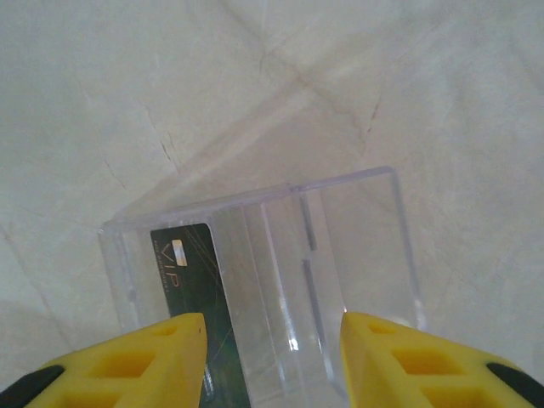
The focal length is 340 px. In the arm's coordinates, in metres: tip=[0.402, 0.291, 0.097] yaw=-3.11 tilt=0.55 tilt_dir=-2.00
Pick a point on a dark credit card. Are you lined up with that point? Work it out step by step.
Dark credit card: at (185, 257)
Where the gripper would land: (232, 278)
Gap right in the picture: about -0.024 m
Gap up in the picture: about 0.016 m
Picture right, in the arm's axes = (cos(yaw), sin(yaw)) = (cos(-3.11), sin(-3.11)) = (-1.000, -0.032)
Picture up, in the arm's axes = (-sin(yaw), cos(yaw)) = (0.032, -1.000)
Move = gap right * picture right + gap up * picture up = -0.024 * (-1.000, -0.032) + 0.016 * (0.032, -1.000) = (0.025, -0.015) m
New position = tip + move = (0.402, 0.291) + (0.025, -0.015) = (0.427, 0.276) m
Length of the move = sqrt(0.025^2 + (-0.015)^2) = 0.029 m
Lined up (within 0.02 m)? 0.029 >= 0.02, so no
